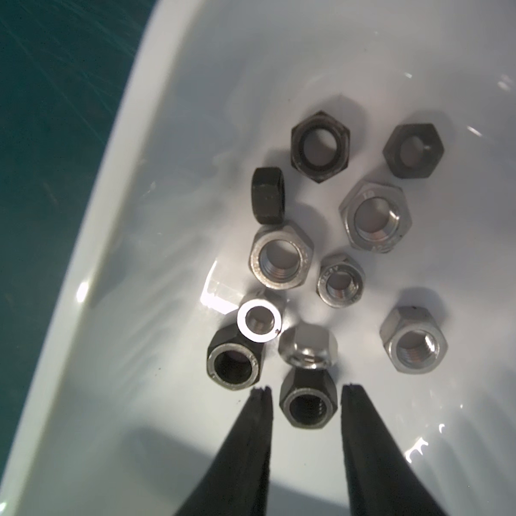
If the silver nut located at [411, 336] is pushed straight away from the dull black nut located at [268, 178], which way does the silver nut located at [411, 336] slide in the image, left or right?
right
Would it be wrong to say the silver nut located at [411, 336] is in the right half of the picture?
no
